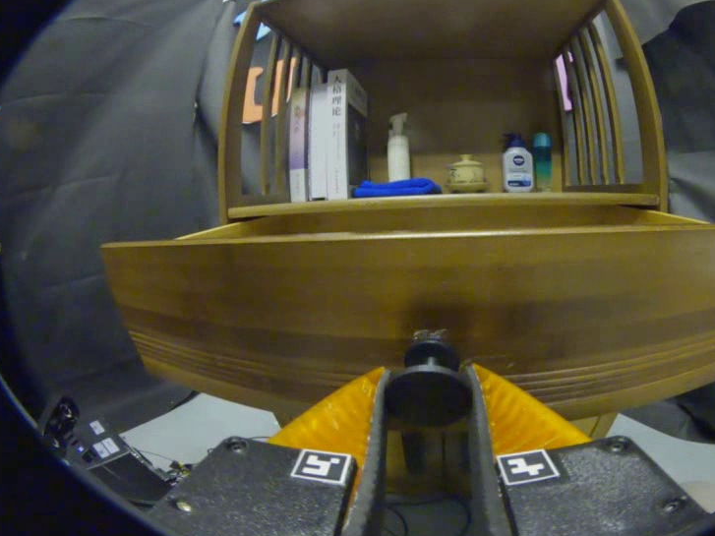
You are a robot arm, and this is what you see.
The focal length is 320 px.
**Question:** Can you tell me whether the countertop at (x=446, y=202) or the white pump bottle at (x=398, y=147) is closer to the camera? Use a full sentence.
**Answer:** Checking the countertop at (x=446, y=202) against the white pump bottle at (x=398, y=147), the one with less depth is the countertop.

**Question:** depth of the cabinet at (x=442, y=83)
Tell me briefly.
**Answer:** The scene depth at the cabinet at (x=442, y=83) is 56.5 cm.

**Question:** In this picture, how far from the camera is the surface at (x=344, y=412)? Use a full sentence.
**Answer:** The surface at (x=344, y=412) has a depth from the camera of 10.7 cm.

**Question:** what depth is the blue cloth at (x=395, y=188) at
Use a full sentence.
**Answer:** In this image, the depth of the blue cloth at (x=395, y=188) is roughly 51.8 cm.

**Question:** Please compare the drawer at (x=446, y=309) and the surface at (x=499, y=98) and say which is nearer to the camera. Use a full sentence.
**Answer:** Of the surface at (x=499, y=98) and the drawer at (x=446, y=309), the one nearer the lens is the drawer at (x=446, y=309).

